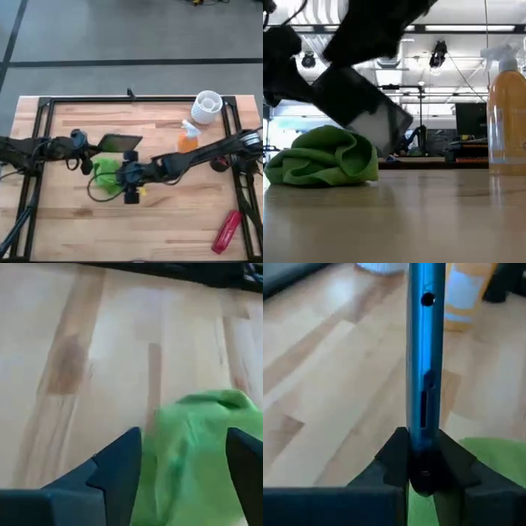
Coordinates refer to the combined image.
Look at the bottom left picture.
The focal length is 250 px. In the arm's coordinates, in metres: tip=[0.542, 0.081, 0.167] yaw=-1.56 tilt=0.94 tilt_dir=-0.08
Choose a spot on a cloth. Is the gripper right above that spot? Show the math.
Cloth: at (190, 451)
Where the gripper would land: (162, 495)
Gap right in the image ≈ 0.023 m
Gap up in the image ≈ 0.036 m
Image right, in the arm's axes = (cos(yaw), sin(yaw)) = (cos(-1.56), sin(-1.56)) = (0.011, -1.000)
Image up, in the arm's axes = (-sin(yaw), cos(yaw)) = (1.000, 0.011)
Move = gap right · image right + gap up · image up = 0.023 · (0.011, -1.000) + 0.036 · (1.000, 0.011) = (0.036, -0.023) m
New position = tip + move = (0.542, 0.081) + (0.036, -0.023) = (0.578, 0.058) m
Distance to move = √(0.036² + (-0.023)²) = 0.043 m
Lined up (within 0.02 m)? 0.043 ≥ 0.02, so no
